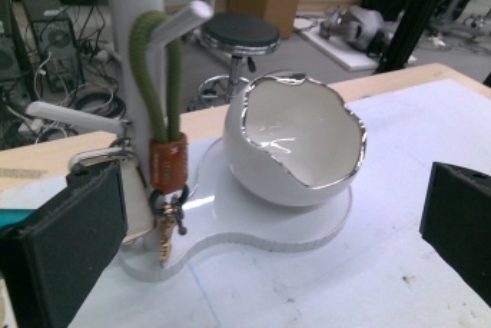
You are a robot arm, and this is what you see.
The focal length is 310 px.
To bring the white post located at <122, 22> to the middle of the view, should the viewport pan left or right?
left
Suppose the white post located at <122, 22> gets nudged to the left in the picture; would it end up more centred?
no
